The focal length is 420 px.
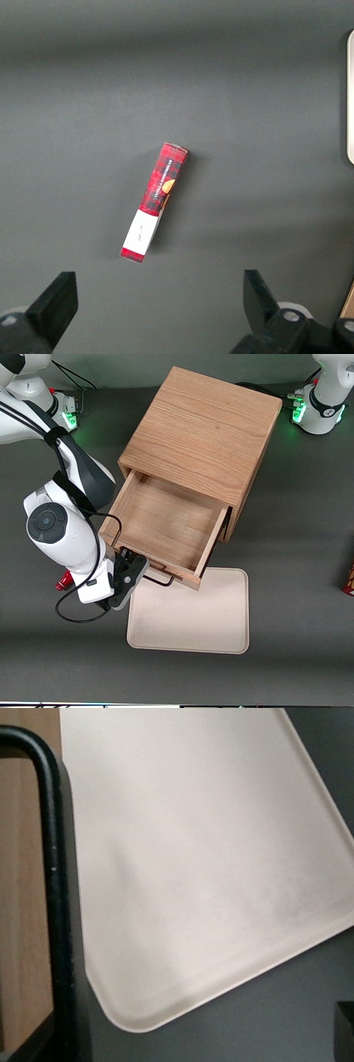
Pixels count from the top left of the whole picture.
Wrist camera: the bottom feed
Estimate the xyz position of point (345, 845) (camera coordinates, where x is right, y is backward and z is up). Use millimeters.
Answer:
(159, -381, 37)

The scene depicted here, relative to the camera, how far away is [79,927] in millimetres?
137

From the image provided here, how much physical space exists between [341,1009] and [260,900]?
0.263 metres

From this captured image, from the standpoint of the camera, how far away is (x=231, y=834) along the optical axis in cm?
39.3

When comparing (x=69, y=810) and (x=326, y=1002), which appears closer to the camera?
(x=69, y=810)

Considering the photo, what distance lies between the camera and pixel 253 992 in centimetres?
38.6

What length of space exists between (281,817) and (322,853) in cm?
5.1

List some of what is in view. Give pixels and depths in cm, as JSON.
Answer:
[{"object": "handle", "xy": [52, 875], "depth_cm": 13.3}]

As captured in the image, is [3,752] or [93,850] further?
[93,850]

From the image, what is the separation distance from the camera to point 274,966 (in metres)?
0.385

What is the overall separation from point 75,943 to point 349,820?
32.5 centimetres

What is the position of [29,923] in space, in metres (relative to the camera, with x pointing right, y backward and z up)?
(-0.063, -0.193, -0.016)

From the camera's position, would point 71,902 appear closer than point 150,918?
Yes

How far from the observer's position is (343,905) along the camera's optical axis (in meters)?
0.379

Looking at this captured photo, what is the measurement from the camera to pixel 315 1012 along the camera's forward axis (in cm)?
37.9

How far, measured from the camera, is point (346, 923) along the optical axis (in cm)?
37.8

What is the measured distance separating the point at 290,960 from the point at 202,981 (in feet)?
0.272

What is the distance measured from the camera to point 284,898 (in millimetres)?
386
